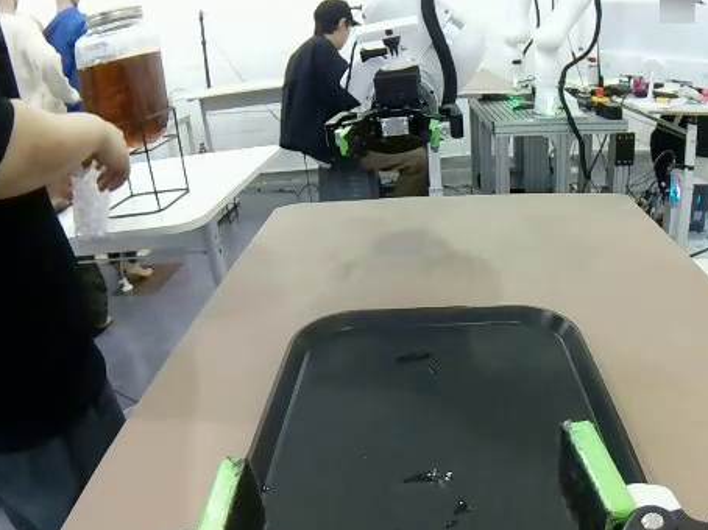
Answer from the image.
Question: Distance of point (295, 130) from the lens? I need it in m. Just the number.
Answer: 2.25

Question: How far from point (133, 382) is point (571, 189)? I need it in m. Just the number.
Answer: 2.17

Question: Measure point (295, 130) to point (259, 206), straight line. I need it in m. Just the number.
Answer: 1.61

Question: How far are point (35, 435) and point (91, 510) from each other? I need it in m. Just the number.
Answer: 0.24

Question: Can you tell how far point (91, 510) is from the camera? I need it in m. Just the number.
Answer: 0.35

